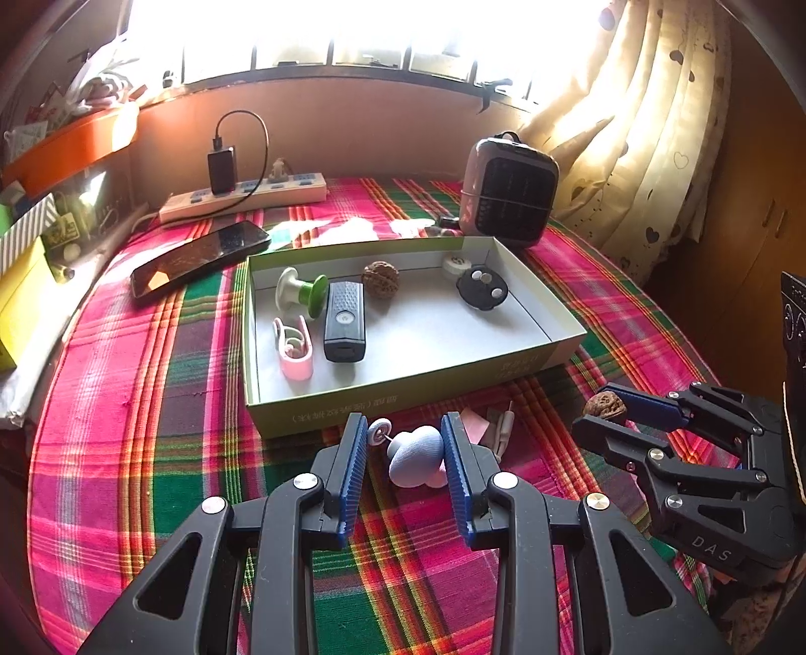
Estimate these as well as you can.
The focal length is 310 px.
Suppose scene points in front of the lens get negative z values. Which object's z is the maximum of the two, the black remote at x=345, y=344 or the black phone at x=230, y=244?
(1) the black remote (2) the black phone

1

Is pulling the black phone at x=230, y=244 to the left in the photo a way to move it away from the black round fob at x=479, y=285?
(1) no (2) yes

2

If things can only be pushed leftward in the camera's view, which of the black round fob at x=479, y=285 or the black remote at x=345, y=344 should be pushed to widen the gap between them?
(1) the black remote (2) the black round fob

1

